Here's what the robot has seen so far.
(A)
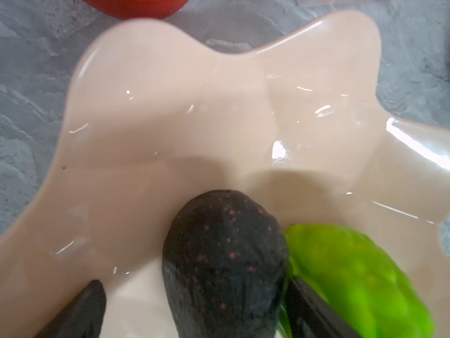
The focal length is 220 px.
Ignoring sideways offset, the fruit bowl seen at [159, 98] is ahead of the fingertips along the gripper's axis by 1.9 centimeters.
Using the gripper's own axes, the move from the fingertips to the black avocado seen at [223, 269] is 1.1 centimeters to the right, 2.1 centimeters up and 0.7 centimeters back.
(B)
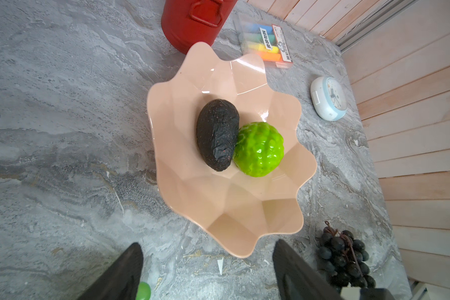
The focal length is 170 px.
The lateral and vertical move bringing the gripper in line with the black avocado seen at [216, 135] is 1.4 centimeters to the right and 1.2 centimeters up.
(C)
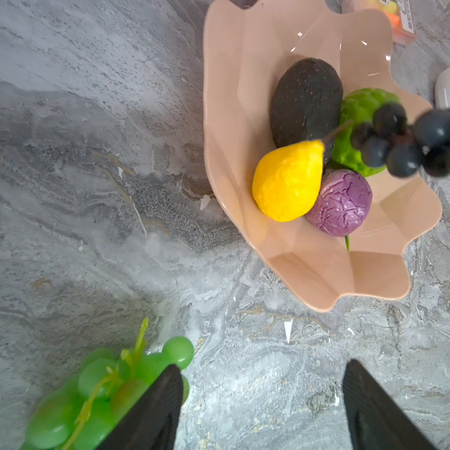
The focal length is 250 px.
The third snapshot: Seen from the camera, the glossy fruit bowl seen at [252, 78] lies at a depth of 20.5 centimeters.
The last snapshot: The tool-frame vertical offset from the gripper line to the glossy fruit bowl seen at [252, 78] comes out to 10.0 centimeters up.
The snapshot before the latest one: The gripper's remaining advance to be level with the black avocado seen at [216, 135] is 13.8 centimeters.
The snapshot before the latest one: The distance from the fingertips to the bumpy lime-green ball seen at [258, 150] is 15.8 centimeters.
